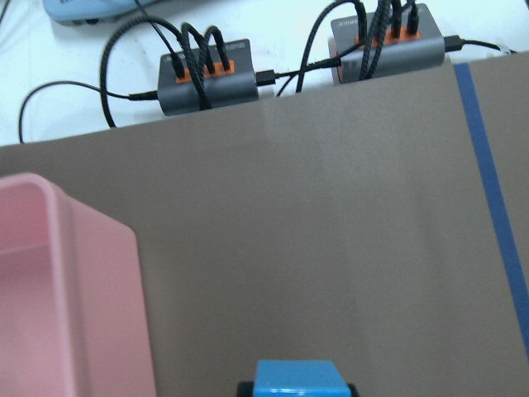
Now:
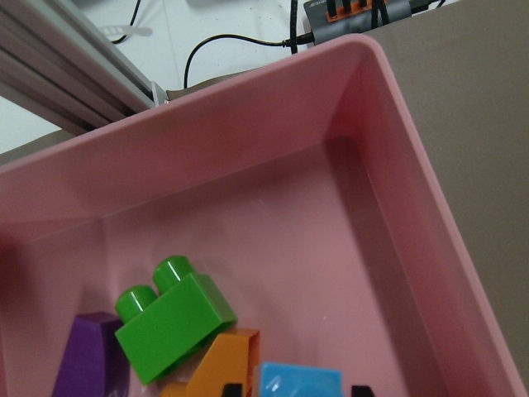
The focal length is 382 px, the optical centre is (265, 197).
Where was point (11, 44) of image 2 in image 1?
out of view
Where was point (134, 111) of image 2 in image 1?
out of view
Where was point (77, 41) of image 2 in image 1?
out of view
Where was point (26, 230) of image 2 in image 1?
out of view
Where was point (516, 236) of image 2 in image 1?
hidden
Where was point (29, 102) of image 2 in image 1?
out of view
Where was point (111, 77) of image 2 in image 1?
out of view
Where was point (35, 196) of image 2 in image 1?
out of view
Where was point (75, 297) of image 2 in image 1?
out of view
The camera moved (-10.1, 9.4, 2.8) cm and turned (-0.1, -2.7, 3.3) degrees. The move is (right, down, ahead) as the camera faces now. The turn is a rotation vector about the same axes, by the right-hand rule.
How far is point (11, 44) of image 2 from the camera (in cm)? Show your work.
Match in image 1: out of view, so can't triangulate
Depth by eye: about 18.4 cm
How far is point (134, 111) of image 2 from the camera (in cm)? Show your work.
Match in image 1: out of view, so can't triangulate
Depth by eye: about 27.3 cm
